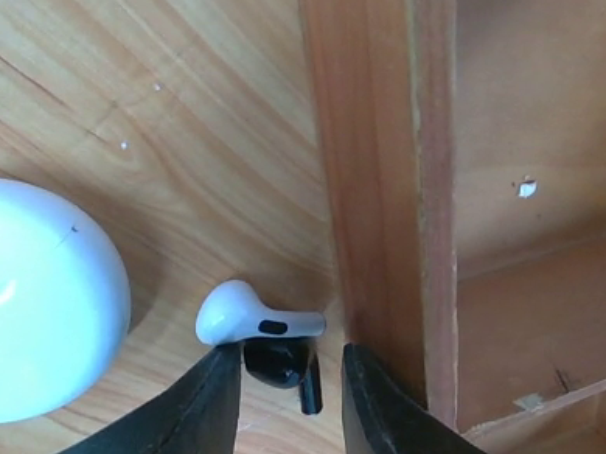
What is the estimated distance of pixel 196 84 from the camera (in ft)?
0.394

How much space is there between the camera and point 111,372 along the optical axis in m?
0.142

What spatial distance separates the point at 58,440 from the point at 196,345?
4.2 cm

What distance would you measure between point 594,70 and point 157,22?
0.099 m

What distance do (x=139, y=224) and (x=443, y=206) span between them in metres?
0.068

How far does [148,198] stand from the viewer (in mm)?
127

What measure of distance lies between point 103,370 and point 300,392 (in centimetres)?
5.6

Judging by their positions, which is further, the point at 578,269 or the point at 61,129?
the point at 578,269

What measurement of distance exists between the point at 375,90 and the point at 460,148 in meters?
0.054

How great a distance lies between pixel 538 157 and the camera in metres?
0.148

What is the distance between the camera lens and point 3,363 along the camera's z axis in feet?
0.356

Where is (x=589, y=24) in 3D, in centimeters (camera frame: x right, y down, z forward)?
(6.4, -4.5, 13.6)

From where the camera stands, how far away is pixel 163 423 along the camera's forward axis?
9.2 cm

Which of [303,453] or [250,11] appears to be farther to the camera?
[303,453]

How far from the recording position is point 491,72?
134 millimetres

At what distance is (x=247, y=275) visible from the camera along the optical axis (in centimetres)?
14.2

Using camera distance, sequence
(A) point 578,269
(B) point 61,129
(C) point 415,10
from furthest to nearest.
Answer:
(A) point 578,269
(B) point 61,129
(C) point 415,10

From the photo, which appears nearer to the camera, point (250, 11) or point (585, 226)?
point (250, 11)

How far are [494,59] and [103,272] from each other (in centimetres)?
9.3

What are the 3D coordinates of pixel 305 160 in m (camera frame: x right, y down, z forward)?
(0.001, -0.014, 0.134)

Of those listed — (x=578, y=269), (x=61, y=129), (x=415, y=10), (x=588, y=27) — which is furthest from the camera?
(x=578, y=269)

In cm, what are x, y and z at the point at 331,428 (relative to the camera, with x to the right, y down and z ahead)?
(0.8, 5.9, 17.4)

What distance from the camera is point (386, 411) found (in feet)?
0.321
